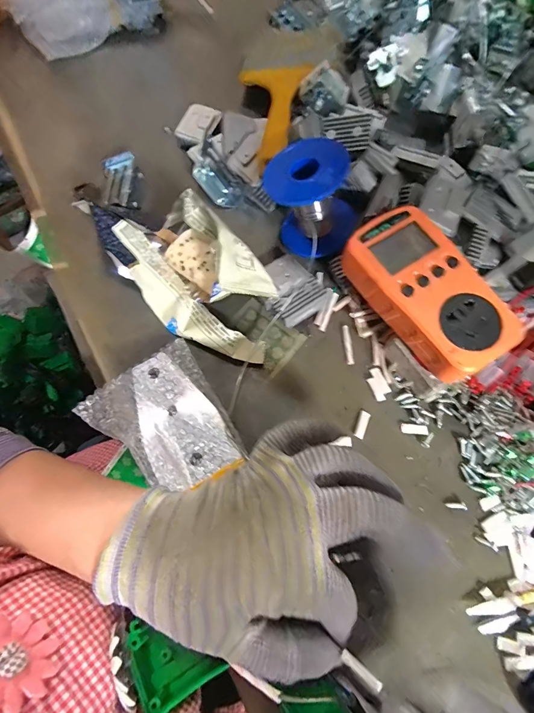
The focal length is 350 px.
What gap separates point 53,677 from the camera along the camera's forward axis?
16.5cm

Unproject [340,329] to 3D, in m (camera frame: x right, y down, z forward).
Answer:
(0.064, -0.024, 0.306)

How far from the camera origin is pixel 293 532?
0.168 meters

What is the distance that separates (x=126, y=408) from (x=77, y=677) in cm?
14.7

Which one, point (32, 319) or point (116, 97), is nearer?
point (116, 97)

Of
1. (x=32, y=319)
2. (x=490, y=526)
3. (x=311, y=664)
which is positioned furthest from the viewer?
(x=32, y=319)

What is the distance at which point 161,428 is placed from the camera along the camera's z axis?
0.258 m

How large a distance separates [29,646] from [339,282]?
0.301 m

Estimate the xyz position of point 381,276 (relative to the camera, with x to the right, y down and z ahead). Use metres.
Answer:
(0.079, -0.055, 0.246)

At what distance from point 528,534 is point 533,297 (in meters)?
0.178

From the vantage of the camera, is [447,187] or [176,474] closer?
[176,474]

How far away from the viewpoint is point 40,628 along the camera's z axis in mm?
175

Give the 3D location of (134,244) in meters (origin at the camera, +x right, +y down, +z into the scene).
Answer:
(-0.109, -0.092, 0.292)

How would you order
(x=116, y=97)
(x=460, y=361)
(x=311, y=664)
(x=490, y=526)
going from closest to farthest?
(x=311, y=664) < (x=460, y=361) < (x=490, y=526) < (x=116, y=97)

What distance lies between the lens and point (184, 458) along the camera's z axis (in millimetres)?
253

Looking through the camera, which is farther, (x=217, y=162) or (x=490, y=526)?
(x=217, y=162)

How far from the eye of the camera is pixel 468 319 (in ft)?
0.778

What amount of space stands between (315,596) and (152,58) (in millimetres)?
524

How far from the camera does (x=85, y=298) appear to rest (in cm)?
31.0

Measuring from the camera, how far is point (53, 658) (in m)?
0.171

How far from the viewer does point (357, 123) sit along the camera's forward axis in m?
0.309

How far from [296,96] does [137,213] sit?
0.186 metres

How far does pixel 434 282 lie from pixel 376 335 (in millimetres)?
69
